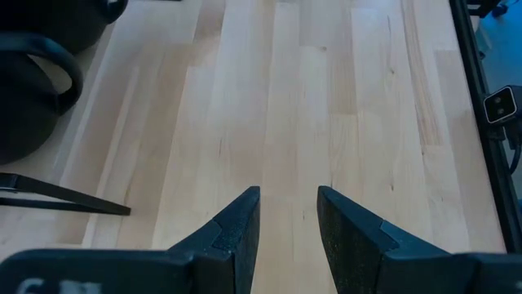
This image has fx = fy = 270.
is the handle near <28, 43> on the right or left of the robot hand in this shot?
left
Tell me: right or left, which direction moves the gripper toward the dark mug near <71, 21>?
left
